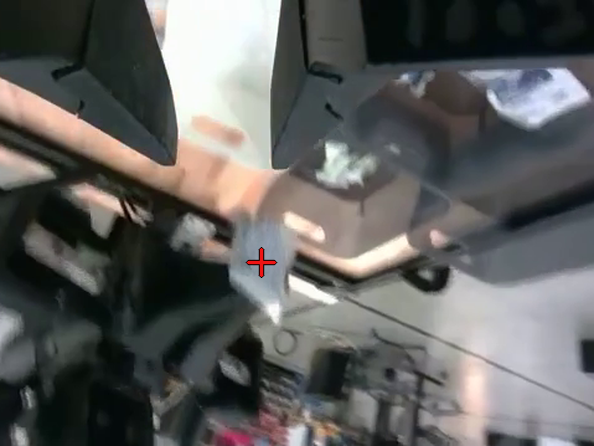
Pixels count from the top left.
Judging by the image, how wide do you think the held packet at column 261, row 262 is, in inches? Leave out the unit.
1.1
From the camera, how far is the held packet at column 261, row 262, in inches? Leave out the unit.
7.1
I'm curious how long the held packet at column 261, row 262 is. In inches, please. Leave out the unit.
1.6
